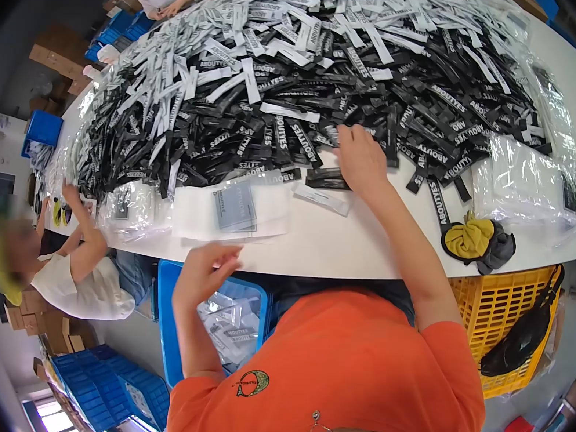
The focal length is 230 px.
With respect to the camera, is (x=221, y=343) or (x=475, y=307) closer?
(x=475, y=307)

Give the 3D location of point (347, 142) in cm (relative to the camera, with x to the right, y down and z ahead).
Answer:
(10.1, -12.6, 36.5)

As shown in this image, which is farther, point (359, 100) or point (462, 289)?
point (462, 289)

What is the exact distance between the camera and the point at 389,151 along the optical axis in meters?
0.389

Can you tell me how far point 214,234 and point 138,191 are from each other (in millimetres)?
245

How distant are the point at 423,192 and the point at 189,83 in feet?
1.900

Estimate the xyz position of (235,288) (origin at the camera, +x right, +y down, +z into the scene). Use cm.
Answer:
(-17.9, 24.6, 72.7)

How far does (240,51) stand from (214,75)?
88 millimetres

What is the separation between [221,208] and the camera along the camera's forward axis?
0.498 meters

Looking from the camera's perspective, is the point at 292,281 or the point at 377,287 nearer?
the point at 377,287

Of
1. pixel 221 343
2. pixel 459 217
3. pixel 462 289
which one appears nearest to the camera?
pixel 459 217

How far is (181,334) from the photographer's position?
1.091 feet

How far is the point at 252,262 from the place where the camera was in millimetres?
482

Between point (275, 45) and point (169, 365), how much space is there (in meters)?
1.122

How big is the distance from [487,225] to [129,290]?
119.7cm

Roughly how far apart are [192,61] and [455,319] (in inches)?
31.39

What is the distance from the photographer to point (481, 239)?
0.309m

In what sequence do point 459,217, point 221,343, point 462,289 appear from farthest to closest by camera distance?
point 221,343 > point 462,289 > point 459,217

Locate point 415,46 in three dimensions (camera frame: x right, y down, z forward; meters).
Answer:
(0.253, -0.341, 0.301)

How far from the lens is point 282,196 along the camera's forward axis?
460 mm

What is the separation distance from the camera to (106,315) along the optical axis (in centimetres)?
63.8

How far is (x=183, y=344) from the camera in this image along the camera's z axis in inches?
13.21

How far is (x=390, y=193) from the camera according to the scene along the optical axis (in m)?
0.340
